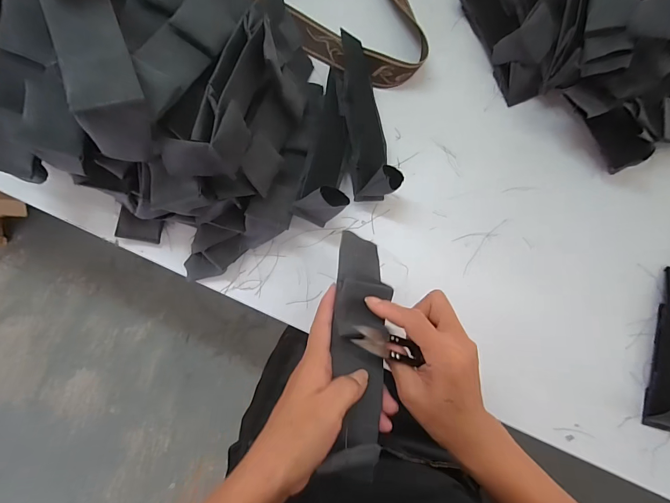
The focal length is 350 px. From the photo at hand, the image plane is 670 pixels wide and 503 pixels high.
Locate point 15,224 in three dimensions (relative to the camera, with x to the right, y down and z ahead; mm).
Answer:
(-1055, -89, 1150)

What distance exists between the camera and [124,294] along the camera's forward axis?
1.151m

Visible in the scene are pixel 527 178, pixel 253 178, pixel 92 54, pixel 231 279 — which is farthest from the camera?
pixel 527 178

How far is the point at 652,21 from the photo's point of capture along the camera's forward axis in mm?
341

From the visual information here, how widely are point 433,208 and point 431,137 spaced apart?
0.093 meters

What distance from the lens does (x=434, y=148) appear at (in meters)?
0.440

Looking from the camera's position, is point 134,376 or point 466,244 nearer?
point 466,244

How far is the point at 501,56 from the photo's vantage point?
17.05 inches

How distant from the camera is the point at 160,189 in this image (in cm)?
30.6

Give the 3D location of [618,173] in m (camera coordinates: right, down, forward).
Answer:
(0.377, -0.104, 0.456)

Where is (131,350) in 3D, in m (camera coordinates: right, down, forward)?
(-0.682, 0.331, 1.161)

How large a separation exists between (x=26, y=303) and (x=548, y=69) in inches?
60.87

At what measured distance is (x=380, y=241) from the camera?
41.8cm

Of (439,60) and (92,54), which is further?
(439,60)

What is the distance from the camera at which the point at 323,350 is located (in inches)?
9.98

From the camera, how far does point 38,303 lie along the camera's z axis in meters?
1.162

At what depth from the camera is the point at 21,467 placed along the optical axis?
117.4 centimetres

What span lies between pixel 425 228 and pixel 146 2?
0.357 m

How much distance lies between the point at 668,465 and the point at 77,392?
147.0cm

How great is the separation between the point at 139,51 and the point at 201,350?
104.0 cm

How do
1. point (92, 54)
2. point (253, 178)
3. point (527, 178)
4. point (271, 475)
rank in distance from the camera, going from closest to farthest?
point (271, 475), point (92, 54), point (253, 178), point (527, 178)

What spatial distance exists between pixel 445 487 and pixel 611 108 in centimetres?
45.0

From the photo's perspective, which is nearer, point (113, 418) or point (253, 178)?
point (253, 178)
